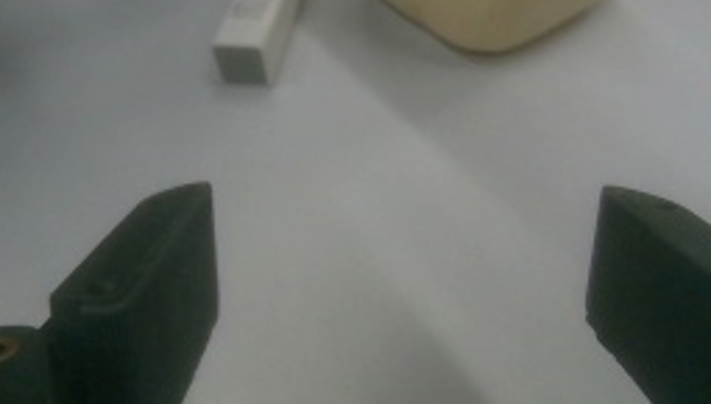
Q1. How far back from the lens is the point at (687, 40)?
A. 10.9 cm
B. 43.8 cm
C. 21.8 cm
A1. C. 21.8 cm

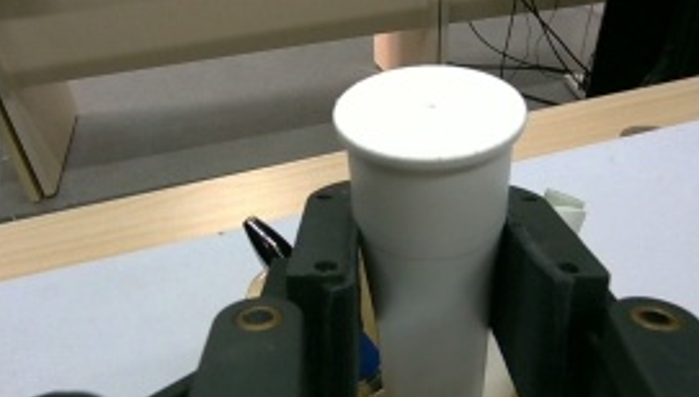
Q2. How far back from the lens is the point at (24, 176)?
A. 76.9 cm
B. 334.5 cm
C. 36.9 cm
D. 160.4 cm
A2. D. 160.4 cm

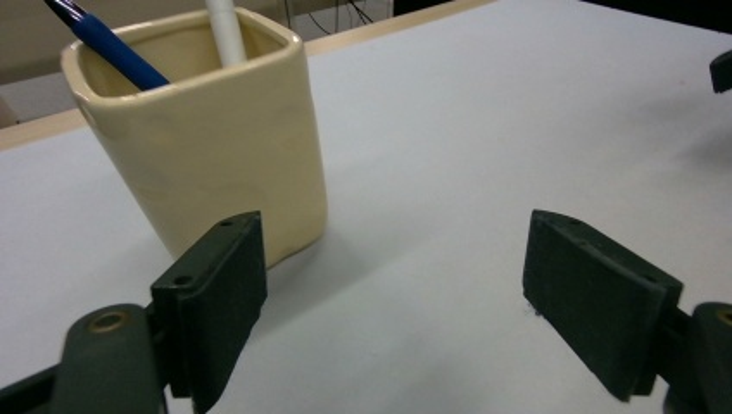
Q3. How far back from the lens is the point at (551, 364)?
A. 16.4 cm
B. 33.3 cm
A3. A. 16.4 cm

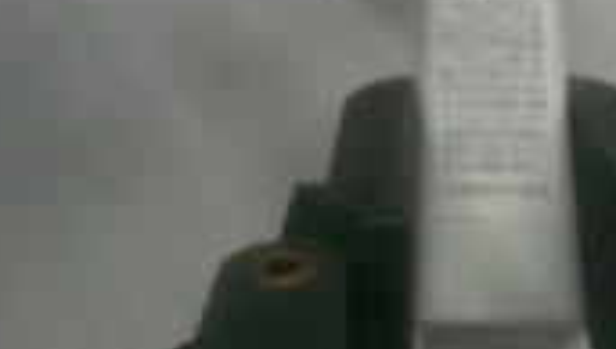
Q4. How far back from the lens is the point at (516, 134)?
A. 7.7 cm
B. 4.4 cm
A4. A. 7.7 cm

